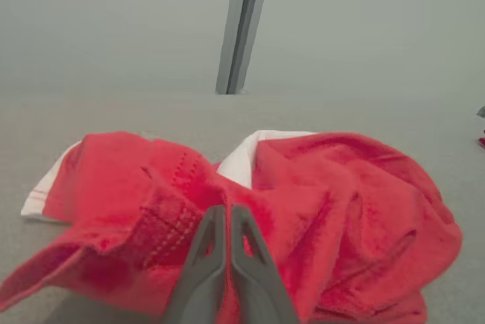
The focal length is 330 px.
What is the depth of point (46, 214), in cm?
19.3
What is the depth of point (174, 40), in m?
0.616
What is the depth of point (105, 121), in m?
0.301
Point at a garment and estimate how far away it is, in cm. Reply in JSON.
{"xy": [343, 200], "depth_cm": 15.9}
